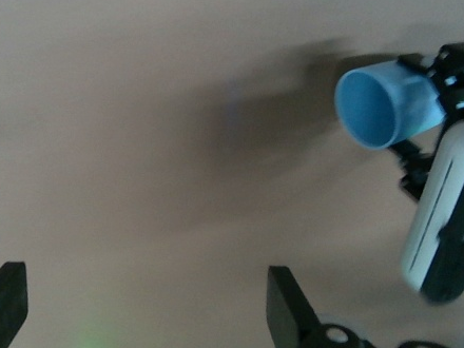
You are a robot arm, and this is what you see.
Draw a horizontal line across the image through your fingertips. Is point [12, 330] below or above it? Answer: Below.
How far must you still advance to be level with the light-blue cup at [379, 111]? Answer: 24.0 centimeters.
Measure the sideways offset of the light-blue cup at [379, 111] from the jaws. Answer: 21.1 centimeters to the right.
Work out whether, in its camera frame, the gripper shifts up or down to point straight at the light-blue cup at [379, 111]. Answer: Up.
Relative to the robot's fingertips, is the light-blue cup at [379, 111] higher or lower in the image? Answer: Higher.
